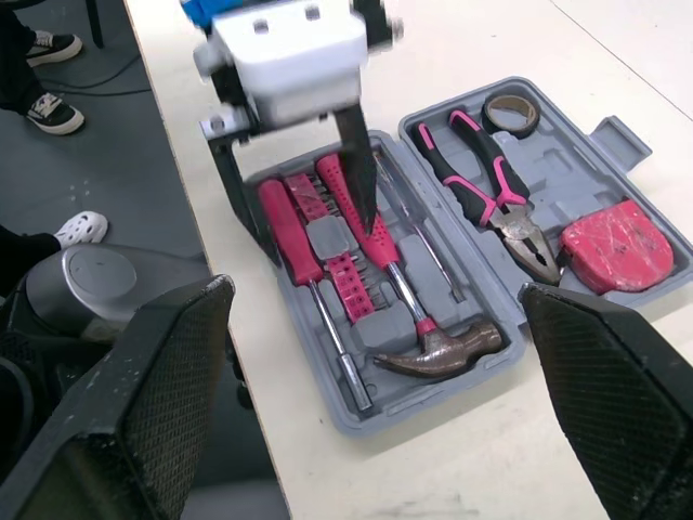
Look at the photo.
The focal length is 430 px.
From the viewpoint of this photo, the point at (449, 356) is 24.3 cm away.
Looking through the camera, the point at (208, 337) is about 8.6 cm away.
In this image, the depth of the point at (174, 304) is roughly 7.6 cm.
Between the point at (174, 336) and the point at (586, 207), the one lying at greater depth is the point at (586, 207).
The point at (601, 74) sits 35.6 cm from the camera.
